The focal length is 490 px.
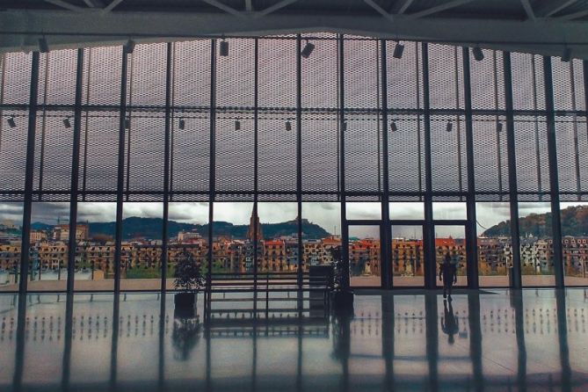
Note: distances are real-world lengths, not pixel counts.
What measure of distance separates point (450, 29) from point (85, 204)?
8600 mm

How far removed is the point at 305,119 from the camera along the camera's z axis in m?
11.8

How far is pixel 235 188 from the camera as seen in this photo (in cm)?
1150

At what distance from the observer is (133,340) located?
18.8 feet

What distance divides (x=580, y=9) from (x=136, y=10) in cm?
775

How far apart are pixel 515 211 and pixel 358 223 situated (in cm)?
388

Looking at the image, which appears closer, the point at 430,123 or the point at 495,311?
the point at 495,311

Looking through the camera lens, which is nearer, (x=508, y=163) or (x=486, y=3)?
(x=486, y=3)

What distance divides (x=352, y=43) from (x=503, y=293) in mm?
6852

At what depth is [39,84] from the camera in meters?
11.3

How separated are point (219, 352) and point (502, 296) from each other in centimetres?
734

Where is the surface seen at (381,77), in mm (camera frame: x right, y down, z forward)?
(2138, -2905, 12055)

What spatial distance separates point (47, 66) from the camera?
11.4m

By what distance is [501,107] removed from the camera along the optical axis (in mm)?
12203

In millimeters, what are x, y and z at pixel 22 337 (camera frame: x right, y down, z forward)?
(-3255, 1691, 5879)

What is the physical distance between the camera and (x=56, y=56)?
11375 millimetres

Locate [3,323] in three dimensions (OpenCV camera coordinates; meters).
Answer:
(-4.11, 1.79, 6.93)

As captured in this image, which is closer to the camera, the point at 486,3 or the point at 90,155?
the point at 486,3

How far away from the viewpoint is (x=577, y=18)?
8.62 m

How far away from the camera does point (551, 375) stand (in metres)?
4.18

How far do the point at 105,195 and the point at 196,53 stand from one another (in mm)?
3964
